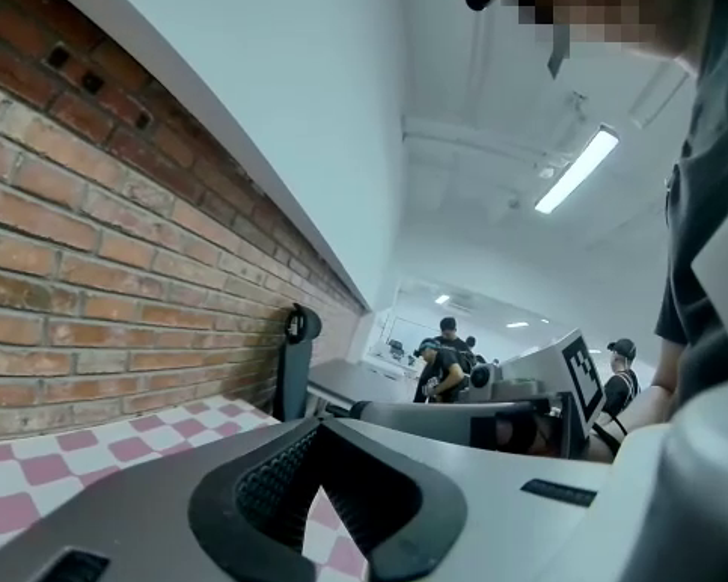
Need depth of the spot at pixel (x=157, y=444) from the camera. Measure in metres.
The camera is 0.306 meters from the spot at pixel (x=157, y=444).
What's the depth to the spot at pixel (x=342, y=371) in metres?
Somewhere near 1.829 meters.
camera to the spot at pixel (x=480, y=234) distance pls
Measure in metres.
Somewhere near 3.198 meters.
